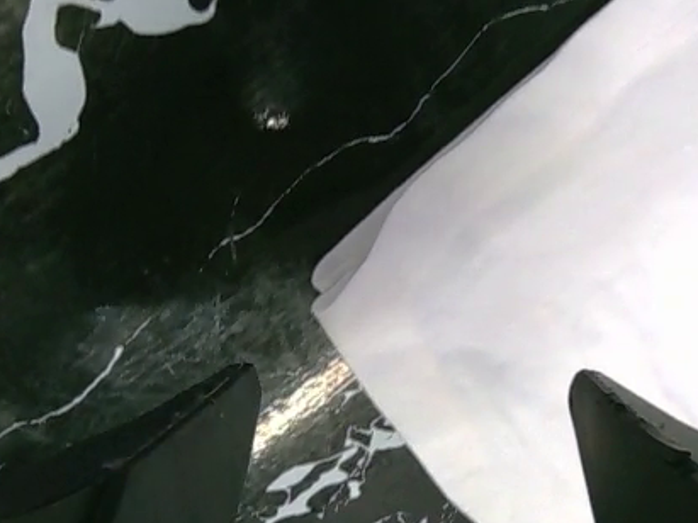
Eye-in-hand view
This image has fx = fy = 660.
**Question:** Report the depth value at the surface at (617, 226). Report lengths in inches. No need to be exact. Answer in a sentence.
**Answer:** The surface at (617, 226) appears at a camera distance of 8in.

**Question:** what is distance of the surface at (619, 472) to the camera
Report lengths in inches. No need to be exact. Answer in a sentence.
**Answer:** The distance from the camera to the surface at (619, 472) is 4in.

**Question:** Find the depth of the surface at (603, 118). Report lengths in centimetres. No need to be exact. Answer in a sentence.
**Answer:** The distance from the camera to the surface at (603, 118) is 18cm.

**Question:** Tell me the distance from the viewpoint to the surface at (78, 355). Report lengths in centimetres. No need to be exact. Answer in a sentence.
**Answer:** The surface at (78, 355) sits 17cm from the camera.

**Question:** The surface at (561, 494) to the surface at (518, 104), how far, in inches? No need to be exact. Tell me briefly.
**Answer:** Straight-line distance, the surface at (561, 494) to the surface at (518, 104): 6in.

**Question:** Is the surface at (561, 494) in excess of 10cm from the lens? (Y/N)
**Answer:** Y

